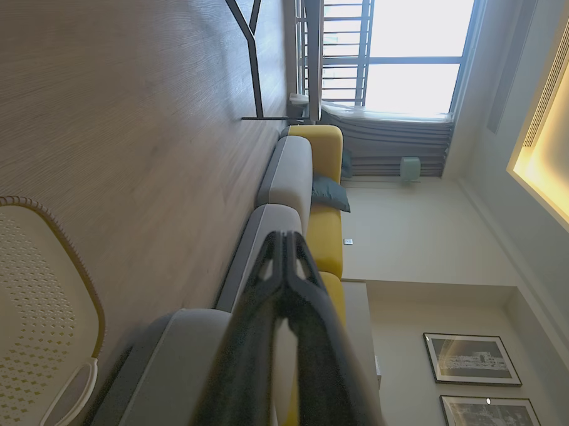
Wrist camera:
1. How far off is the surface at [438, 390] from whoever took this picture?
Around 211 cm.
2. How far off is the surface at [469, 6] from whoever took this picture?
Around 288 cm.
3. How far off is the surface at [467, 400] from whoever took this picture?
Around 205 cm.
